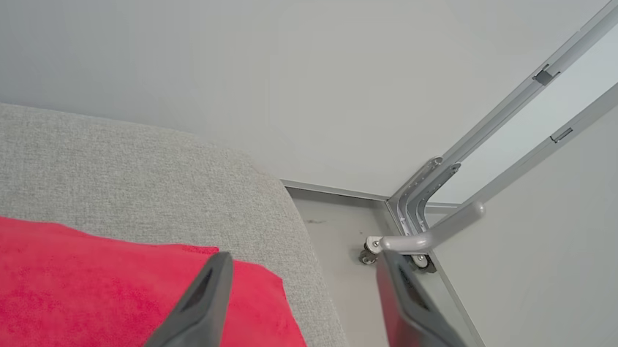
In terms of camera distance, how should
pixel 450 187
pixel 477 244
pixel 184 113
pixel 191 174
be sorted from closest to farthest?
pixel 191 174 → pixel 184 113 → pixel 477 244 → pixel 450 187

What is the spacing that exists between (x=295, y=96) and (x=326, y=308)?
1.405 ft

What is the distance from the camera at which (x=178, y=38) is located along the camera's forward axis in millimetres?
502

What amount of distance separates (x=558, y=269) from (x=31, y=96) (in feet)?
2.858

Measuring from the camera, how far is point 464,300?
76.3 cm

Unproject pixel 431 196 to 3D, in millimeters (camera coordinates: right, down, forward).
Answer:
(325, 64, 973)

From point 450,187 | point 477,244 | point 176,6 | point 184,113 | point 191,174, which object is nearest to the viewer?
point 191,174

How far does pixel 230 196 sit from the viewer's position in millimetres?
292

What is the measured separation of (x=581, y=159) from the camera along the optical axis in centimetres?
62.5

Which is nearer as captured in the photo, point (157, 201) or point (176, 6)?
point (157, 201)

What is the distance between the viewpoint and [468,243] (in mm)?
783

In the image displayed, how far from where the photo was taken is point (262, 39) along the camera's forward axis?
540mm

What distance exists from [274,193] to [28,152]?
0.181 metres

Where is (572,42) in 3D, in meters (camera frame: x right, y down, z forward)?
(0.471, -0.233, 0.687)

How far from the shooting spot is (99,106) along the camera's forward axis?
53.9 cm

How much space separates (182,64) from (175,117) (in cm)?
9.5

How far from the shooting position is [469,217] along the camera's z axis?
782 millimetres

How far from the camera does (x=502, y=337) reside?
0.673 m

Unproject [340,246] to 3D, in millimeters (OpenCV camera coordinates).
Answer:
(75, 175, 851)

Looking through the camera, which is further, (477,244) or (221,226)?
(477,244)

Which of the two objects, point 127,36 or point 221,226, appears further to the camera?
point 127,36

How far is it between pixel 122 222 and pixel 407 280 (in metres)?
0.193

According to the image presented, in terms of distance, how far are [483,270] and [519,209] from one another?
5.73 inches
